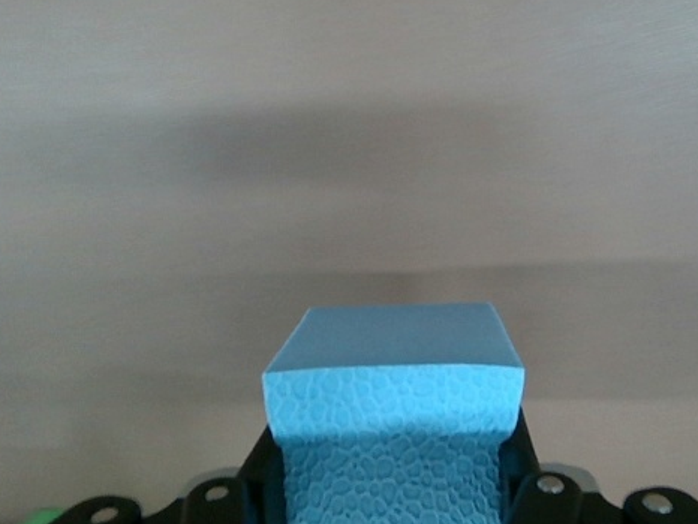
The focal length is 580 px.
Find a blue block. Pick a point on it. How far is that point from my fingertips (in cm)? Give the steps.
Where the fingertips would meet: at (398, 433), depth ≈ 16.4 cm
Blue block: at (394, 400), depth ≈ 12.9 cm
Forward = object depth - fingertip depth = 12.9 - 16.4 = -3.5 cm
Right of the fingertips ≈ 0.1 cm
Down from the fingertips ≈ -2.0 cm
Total distance = sqrt(forward^2 + right^2 + down^2) = sqrt((-3.5)^2 + 0.1^2 + (-2.0)^2) = 4.0 cm
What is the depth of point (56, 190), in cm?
25.0
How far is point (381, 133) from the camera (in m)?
0.233
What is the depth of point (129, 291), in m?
0.257
